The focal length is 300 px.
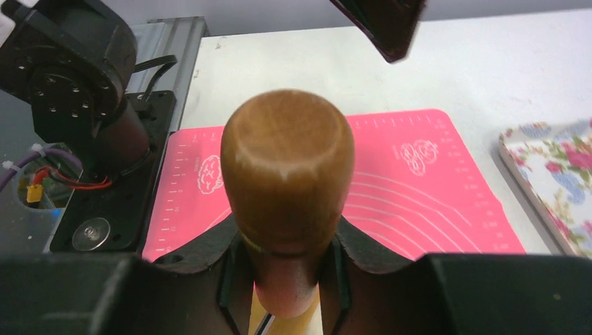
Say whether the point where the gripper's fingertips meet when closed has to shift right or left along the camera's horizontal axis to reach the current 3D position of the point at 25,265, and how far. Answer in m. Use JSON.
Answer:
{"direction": "left", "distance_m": 0.026}

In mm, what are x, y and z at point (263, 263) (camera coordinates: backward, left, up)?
(-93, 9, -30)

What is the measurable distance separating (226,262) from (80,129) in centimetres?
20.7

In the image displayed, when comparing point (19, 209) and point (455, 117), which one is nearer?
point (19, 209)

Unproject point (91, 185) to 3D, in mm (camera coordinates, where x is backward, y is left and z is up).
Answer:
(-271, 183, -17)

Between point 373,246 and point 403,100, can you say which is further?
point 403,100

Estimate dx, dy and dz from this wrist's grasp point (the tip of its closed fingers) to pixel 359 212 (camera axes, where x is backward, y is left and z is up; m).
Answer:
(-0.112, -0.060, -0.021)

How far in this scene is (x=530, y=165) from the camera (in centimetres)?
28.1

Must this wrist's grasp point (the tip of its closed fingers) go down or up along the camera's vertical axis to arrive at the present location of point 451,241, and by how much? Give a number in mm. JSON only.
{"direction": "down", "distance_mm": 42}

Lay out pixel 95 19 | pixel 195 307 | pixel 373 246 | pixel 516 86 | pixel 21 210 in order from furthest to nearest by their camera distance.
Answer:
pixel 516 86 → pixel 21 210 → pixel 95 19 → pixel 373 246 → pixel 195 307

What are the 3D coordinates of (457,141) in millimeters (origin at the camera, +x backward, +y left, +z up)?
(-307, -167, 26)

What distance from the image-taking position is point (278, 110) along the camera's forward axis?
0.069 meters

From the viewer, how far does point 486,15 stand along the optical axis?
49.6 centimetres

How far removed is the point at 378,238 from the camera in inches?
9.69

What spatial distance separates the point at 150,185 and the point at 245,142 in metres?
0.246

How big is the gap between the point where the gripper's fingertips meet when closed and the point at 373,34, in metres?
0.111

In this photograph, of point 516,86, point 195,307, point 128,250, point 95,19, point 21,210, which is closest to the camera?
point 195,307

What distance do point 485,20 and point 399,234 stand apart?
0.405 metres

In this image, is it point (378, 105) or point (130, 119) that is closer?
point (130, 119)

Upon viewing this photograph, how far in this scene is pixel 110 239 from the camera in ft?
0.802

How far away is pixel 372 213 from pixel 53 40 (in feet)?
0.831

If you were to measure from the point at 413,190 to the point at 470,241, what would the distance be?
0.060 metres

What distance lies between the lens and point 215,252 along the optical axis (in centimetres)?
8.0

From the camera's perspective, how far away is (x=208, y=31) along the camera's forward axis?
500 millimetres

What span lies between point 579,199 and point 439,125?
0.433ft

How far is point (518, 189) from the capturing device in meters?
0.269

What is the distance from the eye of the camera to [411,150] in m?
0.303
